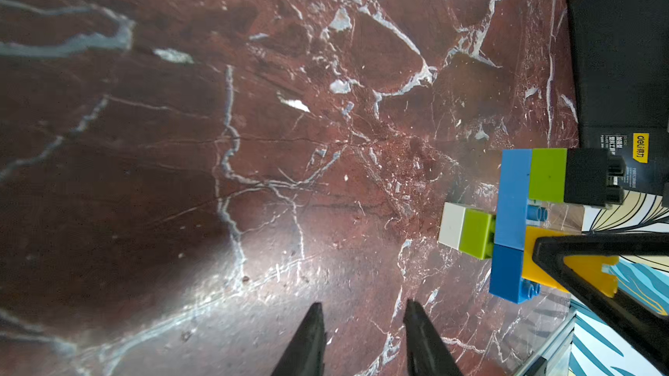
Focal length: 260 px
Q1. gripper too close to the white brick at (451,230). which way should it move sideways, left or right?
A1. left

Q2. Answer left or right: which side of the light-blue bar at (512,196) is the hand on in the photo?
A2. left

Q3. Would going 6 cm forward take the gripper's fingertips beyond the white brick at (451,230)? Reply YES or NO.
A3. NO

